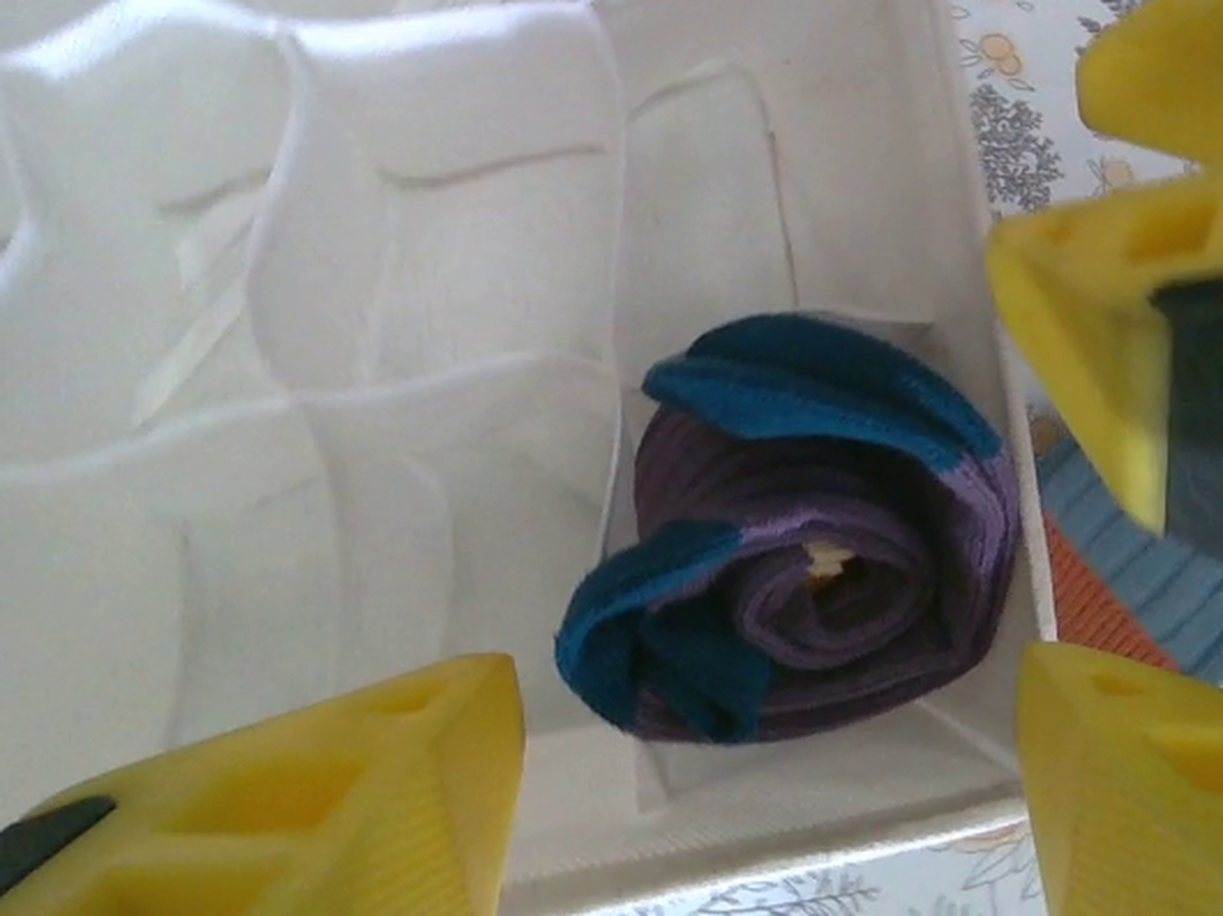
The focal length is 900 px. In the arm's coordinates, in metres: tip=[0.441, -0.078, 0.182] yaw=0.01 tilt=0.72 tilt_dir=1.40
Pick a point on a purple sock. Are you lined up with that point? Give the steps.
Purple sock: pixel (797, 582)
Spot straight below the gripper: (703, 653)
Offset right in the picture ≈ 0.019 m
Offset up in the picture ≈ 0.012 m
Picture right, in the arm's axes = (cos(yaw), sin(yaw)) = (cos(0.01), sin(0.01)) = (1.000, 0.010)
Picture up, in the arm's axes = (-sin(yaw), cos(yaw)) = (-0.010, 1.000)
Move = offset right × picture right + offset up × picture up = 0.019 × (1.000, 0.010) + 0.012 × (-0.010, 1.000) = (0.019, 0.012) m
Target = tip + move = (0.441, -0.078) + (0.019, 0.012) = (0.460, -0.066) m
Length of the move = √(0.019² + 0.012²) = 0.022 m
Lined up (within 0.02 m)? 0.022 ≥ 0.02, so no
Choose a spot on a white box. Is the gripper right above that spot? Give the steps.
White box: pixel (347, 271)
Spot straight below the gripper: (703, 653)
Offset right in the picture ≈ -0.093 m
Offset up in the picture ≈ 0.100 m
Picture right, in the arm's axes = (cos(yaw), sin(yaw)) = (cos(0.01), sin(0.01)) = (1.000, 0.010)
Picture up, in the arm's axes = (-sin(yaw), cos(yaw)) = (-0.010, 1.000)
Move = offset right × picture right + offset up × picture up = -0.093 × (1.000, 0.010) + 0.100 × (-0.010, 1.000) = (-0.094, 0.099) m
Target = tip + move = (0.441, -0.078) + (-0.094, 0.099) = (0.347, 0.021) m
Length of the move = √((-0.094)² + 0.099²) = 0.137 m
Lined up (within 0.02 m)? 0.137 ≥ 0.02, so no
